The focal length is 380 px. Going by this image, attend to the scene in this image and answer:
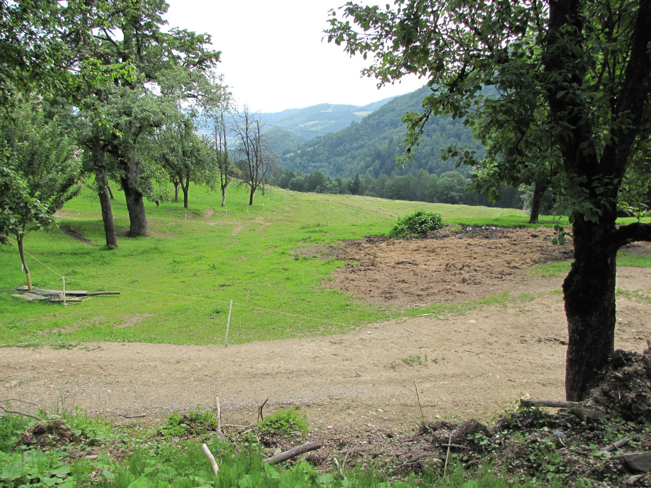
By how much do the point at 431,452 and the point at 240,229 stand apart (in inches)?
1214

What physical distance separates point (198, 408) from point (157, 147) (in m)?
19.2

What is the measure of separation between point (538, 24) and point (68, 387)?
9740mm

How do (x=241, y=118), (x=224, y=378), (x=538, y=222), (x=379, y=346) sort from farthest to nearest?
(x=241, y=118), (x=538, y=222), (x=379, y=346), (x=224, y=378)

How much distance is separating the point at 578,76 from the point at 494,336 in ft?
21.5

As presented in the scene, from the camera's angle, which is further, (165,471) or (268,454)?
(268,454)

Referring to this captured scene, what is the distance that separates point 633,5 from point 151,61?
1019 inches

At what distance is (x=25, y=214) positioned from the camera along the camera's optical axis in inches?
304

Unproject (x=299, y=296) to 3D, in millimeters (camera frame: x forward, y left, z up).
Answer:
(13406, 923, -1854)

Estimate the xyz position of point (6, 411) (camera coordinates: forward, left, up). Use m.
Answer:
(5.29, 4.42, -2.32)

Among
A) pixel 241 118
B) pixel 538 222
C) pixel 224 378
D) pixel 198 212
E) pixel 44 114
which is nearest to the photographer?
pixel 224 378

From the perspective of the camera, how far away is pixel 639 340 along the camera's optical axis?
8.58m

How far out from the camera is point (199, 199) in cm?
5219

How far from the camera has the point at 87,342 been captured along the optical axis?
9.89 metres

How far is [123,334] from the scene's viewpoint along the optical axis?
34.2 feet

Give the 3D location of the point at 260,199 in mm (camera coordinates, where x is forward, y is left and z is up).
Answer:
(59906, 10269, 7070)

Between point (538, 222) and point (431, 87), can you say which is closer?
point (431, 87)

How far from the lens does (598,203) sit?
15.7ft

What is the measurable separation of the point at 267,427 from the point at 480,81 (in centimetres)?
543

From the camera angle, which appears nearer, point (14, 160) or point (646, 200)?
point (646, 200)

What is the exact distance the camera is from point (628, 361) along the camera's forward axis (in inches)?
208

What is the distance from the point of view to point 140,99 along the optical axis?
20.0 m

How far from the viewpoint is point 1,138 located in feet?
45.9
